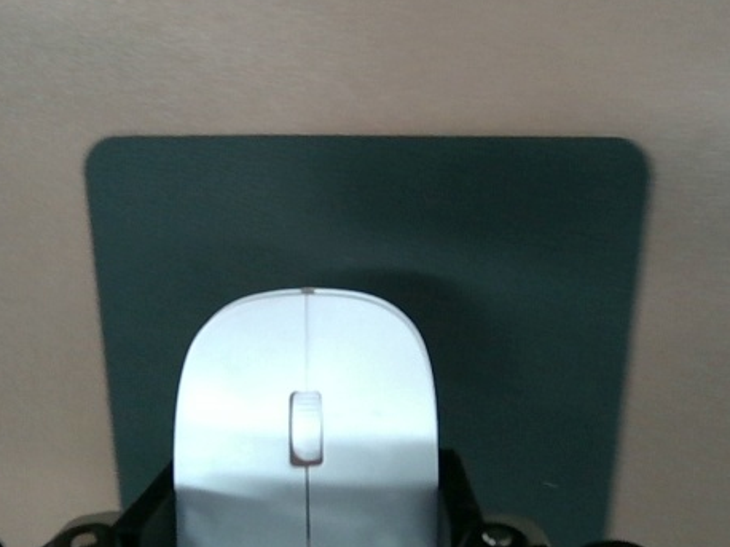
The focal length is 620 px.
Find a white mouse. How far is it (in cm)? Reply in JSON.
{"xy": [308, 412], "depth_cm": 13.0}
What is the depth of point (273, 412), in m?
0.130
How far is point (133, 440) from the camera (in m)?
0.202
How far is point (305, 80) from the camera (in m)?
0.171
